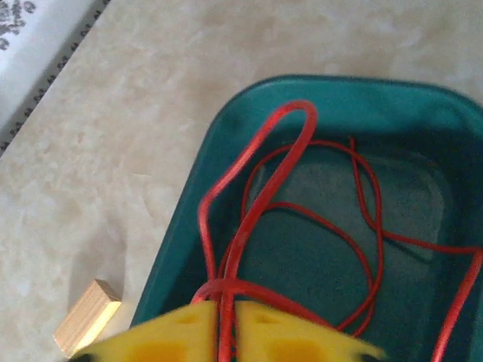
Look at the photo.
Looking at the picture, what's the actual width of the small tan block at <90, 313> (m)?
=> 0.032 metres or so.
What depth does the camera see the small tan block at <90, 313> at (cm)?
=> 27.8 centimetres, roughly.
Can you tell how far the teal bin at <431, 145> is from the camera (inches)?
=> Somewhere near 8.2 inches.
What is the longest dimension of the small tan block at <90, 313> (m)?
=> Approximately 0.063 metres.
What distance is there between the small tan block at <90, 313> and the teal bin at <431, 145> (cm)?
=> It's about 27.9 centimetres.
